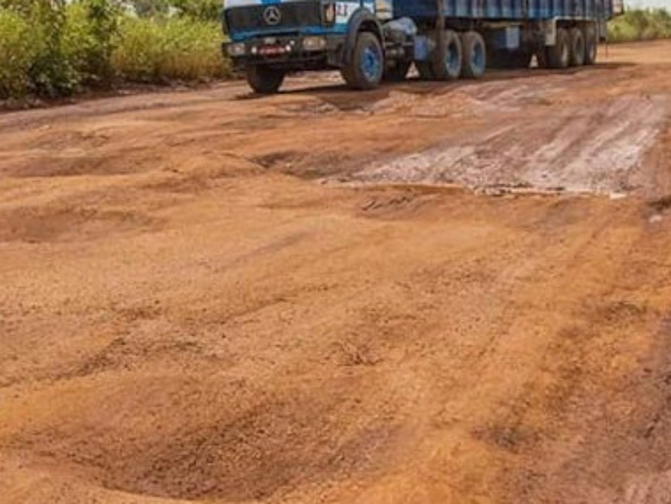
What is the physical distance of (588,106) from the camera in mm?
15729

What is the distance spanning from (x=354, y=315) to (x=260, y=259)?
46.5 inches

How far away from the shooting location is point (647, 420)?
14.5 ft

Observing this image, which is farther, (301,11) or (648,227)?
(301,11)

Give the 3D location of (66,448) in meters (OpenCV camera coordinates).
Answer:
(-0.90, 0.66, 3.81)

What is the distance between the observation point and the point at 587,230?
7.58 metres

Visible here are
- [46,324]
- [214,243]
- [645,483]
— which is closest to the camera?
[645,483]

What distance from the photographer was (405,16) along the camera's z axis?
2115 cm

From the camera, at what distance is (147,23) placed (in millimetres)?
23860

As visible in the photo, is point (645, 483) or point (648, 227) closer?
point (645, 483)

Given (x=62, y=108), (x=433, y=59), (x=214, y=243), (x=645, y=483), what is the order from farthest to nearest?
(x=433, y=59)
(x=62, y=108)
(x=214, y=243)
(x=645, y=483)

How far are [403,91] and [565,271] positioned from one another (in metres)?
12.5

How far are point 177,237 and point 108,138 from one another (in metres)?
4.96

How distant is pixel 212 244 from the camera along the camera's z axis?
6.79 metres

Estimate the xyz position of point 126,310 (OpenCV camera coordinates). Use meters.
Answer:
(-0.99, 0.28, 5.35)

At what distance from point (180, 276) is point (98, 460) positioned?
7.65 ft

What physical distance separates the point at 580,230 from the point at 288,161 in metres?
3.58

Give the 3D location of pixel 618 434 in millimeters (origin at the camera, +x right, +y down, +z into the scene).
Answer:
(1081, 693, 4266)

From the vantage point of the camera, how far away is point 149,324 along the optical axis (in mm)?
5161

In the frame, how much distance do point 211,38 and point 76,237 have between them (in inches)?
736

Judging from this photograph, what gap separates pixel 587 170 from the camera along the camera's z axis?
10118 mm

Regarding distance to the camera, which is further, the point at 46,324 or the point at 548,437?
the point at 46,324

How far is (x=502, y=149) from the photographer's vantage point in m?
11.3
